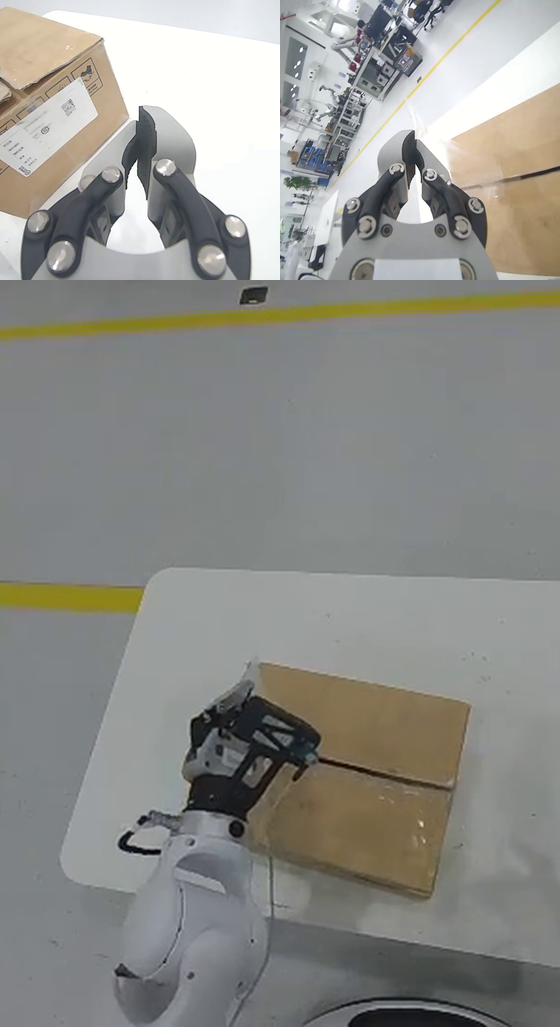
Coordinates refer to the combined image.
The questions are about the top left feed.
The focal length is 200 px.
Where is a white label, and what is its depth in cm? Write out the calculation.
Pixel: (41, 126)
Endpoints: (5, 162), (90, 98)
Size in the image = √((90 - 5)² + (162 - 98)²) = 106 px
True size ≈ 12.7 cm
Depth = focal length · true size / size in the image = 200 · 12.7 / 106 = 24.0 cm
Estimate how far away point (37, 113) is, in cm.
22.9
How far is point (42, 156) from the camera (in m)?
0.26
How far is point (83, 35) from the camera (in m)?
0.26
